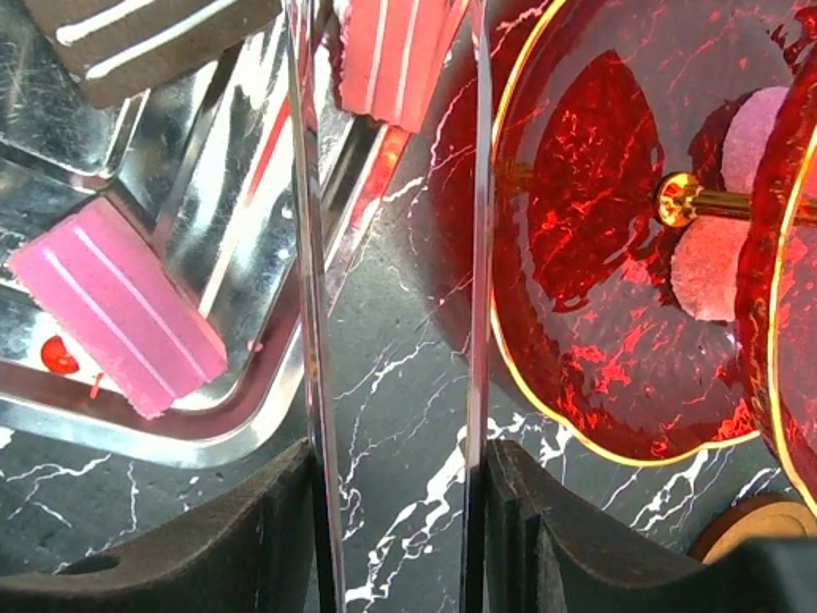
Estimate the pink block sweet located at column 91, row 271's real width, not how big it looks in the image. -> 3.4 cm.
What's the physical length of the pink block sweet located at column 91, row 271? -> 6.4 cm.
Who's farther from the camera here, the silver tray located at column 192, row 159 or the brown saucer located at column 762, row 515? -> The brown saucer.
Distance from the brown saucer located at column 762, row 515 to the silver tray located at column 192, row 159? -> 37.6 cm.
